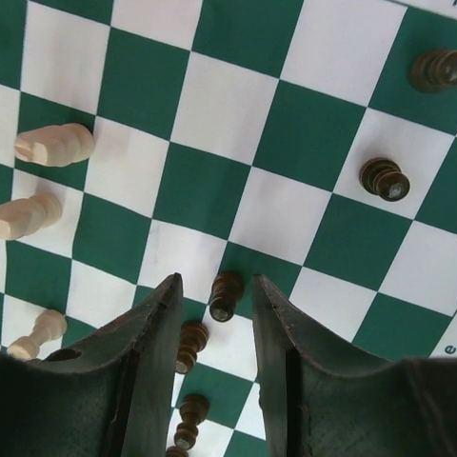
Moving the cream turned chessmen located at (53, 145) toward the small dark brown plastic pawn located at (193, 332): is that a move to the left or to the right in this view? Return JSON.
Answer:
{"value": "right"}
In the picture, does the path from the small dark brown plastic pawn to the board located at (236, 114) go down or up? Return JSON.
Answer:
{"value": "up"}
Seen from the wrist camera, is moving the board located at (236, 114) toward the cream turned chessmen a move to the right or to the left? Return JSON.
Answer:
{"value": "left"}
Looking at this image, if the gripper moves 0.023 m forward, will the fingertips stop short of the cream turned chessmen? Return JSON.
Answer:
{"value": true}
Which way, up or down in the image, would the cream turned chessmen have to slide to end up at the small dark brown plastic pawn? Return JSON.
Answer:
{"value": "down"}
